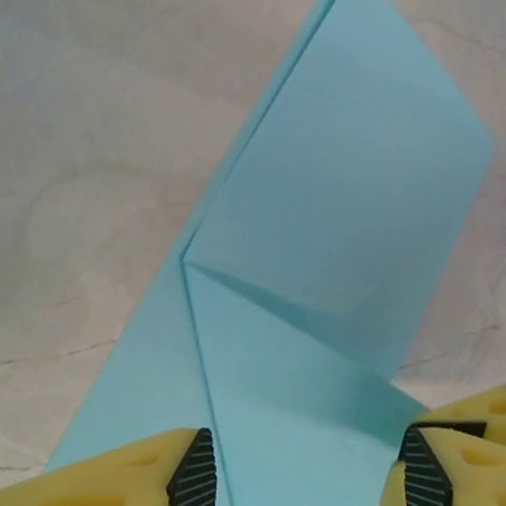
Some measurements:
Q: For alignment with the paper at <269, 337>, is a left correction of the hand required?
A: yes
Q: Report the distance the paper at <269, 337> lies ahead of the fingertips along the gripper's heading. Measure in inches.
A: Something like 2.6 in.
